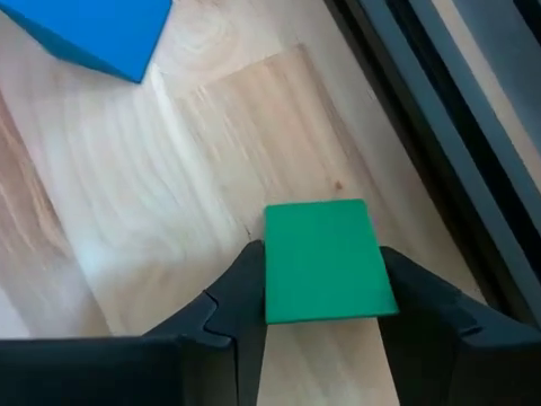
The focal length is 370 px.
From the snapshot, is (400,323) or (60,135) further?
(60,135)

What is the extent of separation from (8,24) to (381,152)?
12.4cm

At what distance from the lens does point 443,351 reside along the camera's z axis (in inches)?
2.45

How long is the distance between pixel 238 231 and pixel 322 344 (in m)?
0.042

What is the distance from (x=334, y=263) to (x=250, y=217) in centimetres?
3.1

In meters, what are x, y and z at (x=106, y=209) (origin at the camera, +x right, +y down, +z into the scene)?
(-0.049, 0.002, 0.113)

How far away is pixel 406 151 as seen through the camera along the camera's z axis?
11.4cm

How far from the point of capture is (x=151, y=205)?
11.3 centimetres

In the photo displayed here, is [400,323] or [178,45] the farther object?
[178,45]

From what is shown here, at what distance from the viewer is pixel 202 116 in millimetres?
116

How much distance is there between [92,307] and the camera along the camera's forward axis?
11.0cm

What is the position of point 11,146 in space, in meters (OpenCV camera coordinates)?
(-0.078, -0.017, 0.115)

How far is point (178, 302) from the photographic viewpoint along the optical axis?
4.33 inches

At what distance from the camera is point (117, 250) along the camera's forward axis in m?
0.111

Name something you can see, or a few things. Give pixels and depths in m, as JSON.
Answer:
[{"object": "blue block", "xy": [87, 32], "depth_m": 0.103}, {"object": "green block", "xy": [327, 262], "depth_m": 0.095}]

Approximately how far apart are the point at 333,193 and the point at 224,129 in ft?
0.129

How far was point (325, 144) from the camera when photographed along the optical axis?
11.5 centimetres
